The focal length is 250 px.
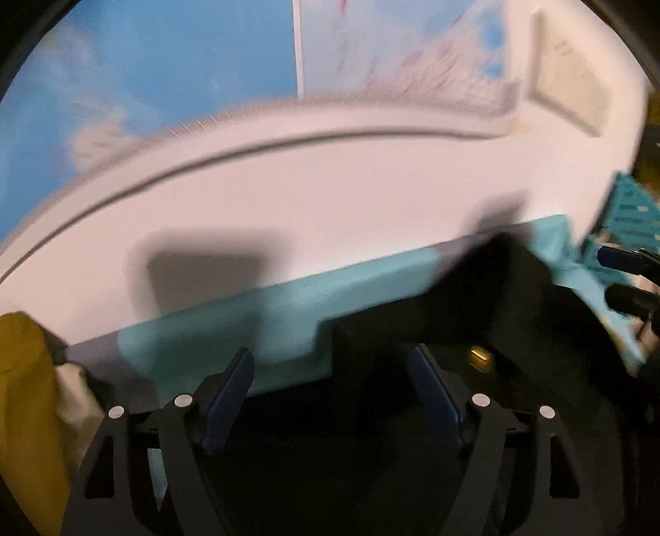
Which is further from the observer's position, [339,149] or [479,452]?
[339,149]

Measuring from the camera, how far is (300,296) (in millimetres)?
181

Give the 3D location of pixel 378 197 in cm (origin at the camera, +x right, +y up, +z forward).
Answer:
(3.8, 6.8, 19.1)

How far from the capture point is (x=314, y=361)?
194 mm

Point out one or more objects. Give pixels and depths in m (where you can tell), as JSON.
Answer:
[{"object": "yellow cloth", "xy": [25, 396]}, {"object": "white wall", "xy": [330, 198], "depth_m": 0.182}, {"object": "large black garment", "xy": [495, 305], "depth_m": 0.160}]

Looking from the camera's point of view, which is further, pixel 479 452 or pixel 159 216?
pixel 159 216

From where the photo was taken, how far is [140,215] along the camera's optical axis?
14.3cm

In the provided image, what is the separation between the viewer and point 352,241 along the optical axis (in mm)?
204

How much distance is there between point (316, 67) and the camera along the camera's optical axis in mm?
139

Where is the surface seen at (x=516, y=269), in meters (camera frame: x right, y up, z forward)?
(0.149, 0.011, 0.165)

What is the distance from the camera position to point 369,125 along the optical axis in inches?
6.51

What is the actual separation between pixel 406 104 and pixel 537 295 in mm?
189

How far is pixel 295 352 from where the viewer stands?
0.621 feet

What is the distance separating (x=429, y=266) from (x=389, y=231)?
4.6cm

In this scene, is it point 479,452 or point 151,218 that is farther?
point 151,218

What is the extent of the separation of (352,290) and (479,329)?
10.0cm

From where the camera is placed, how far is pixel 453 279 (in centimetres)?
21.7

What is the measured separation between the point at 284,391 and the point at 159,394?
111 mm
